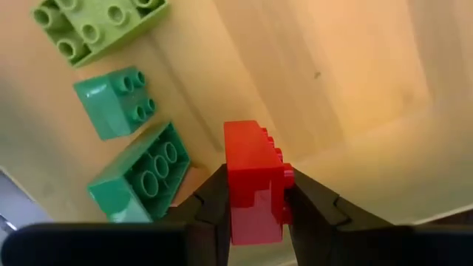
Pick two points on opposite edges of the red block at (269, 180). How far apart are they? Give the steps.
Physical size: about 2.3 cm
Opposite edges: (229, 184), (293, 179)
Size in the image = sqrt((293 - 229)^2 + (184 - 179)^2) = 64 px
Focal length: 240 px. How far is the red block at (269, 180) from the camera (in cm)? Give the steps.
Depth = focal length * physical size / size in the image = 240 * 2.3 / 64 = 8.6 cm
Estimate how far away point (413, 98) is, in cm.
14.3
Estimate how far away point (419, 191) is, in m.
0.169
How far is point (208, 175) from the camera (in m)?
0.167
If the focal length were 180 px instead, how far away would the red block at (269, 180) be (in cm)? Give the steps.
Depth = focal length * physical size / size in the image = 180 * 2.3 / 64 = 6.5 cm
